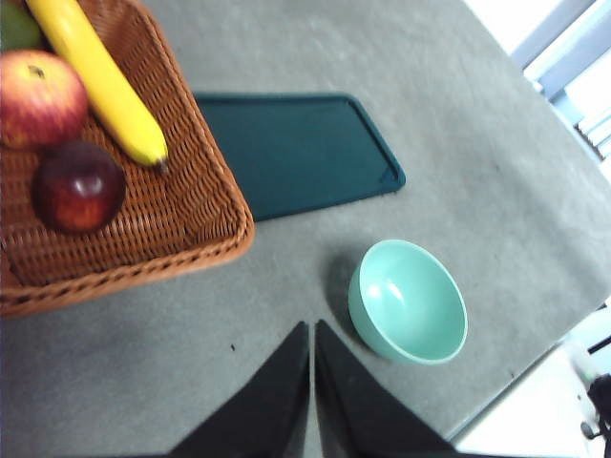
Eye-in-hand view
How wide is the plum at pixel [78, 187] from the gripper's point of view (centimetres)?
6.3
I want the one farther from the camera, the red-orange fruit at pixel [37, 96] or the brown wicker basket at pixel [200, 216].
brown wicker basket
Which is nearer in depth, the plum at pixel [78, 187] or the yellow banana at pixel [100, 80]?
plum
